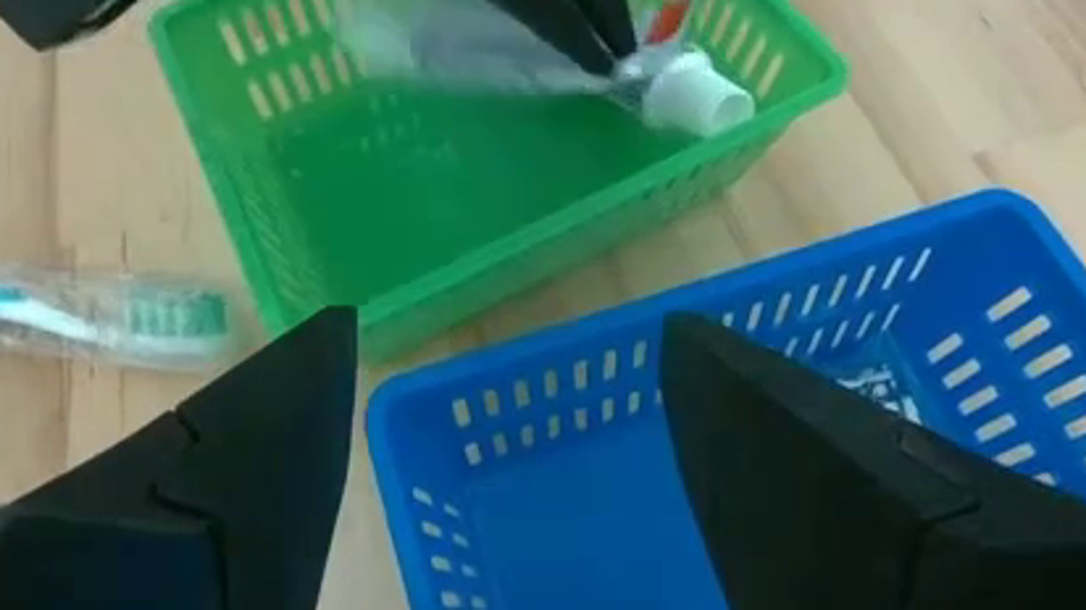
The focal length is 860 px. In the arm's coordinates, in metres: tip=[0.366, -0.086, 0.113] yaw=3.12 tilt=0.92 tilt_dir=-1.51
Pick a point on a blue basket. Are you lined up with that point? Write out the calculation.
Blue basket: at (624, 479)
Spot straight below the gripper: (536, 523)
Error right in the image ≈ 0.023 m
Error up in the image ≈ 0.009 m
Image right, in the arm's axes = (cos(yaw), sin(yaw)) = (cos(3.12), sin(3.12)) = (-1.000, 0.022)
Image up, in the arm's axes = (-sin(yaw), cos(yaw)) = (-0.022, -1.000)
Move = error right · image right + error up · image up = 0.023 · (-1.000, 0.022) + 0.009 · (-0.022, -1.000) = (-0.023, -0.008) m
Goal = tip + move = (0.366, -0.086) + (-0.023, -0.008) = (0.343, -0.094) m
Length of the move = √((-0.023)² + (-0.008)²) = 0.024 m
Lined up (within 0.02 m)? 0.024 ≥ 0.02, so no
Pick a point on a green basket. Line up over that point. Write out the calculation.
Green basket: at (398, 166)
Spot straight below the gripper: (536, 523)
Error right in the image ≈ -0.038 m
Error up in the image ≈ 0.106 m
Image right, in the arm's axes = (cos(yaw), sin(yaw)) = (cos(3.12), sin(3.12)) = (-1.000, 0.022)
Image up, in the arm's axes = (-sin(yaw), cos(yaw)) = (-0.022, -1.000)
Move = error right · image right + error up · image up = -0.038 · (-1.000, 0.022) + 0.106 · (-0.022, -1.000) = (0.036, -0.107) m
Goal = tip + move = (0.366, -0.086) + (0.036, -0.107) = (0.402, -0.193) m
Length of the move = √(0.036² + (-0.107)²) = 0.113 m
Already lined up (within 0.02 m)? 0.113 ≥ 0.02, so no
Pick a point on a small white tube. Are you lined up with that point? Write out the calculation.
Small white tube: at (516, 64)
Spot straight below the gripper: (536, 523)
Error right in the image ≈ 0.000 m
Error up in the image ≈ 0.098 m
Image right, in the arm's axes = (cos(yaw), sin(yaw)) = (cos(3.12), sin(3.12)) = (-1.000, 0.022)
Image up, in the arm's axes = (-sin(yaw), cos(yaw)) = (-0.022, -1.000)
Move = error right · image right + error up · image up = 0.000 · (-1.000, 0.022) + 0.098 · (-0.022, -1.000) = (-0.002, -0.098) m
Goal = tip + move = (0.366, -0.086) + (-0.002, -0.098) = (0.364, -0.184) m
Length of the move = √((-0.002)² + (-0.098)²) = 0.098 m
Lined up (within 0.02 m)? 0.098 ≥ 0.02, so no
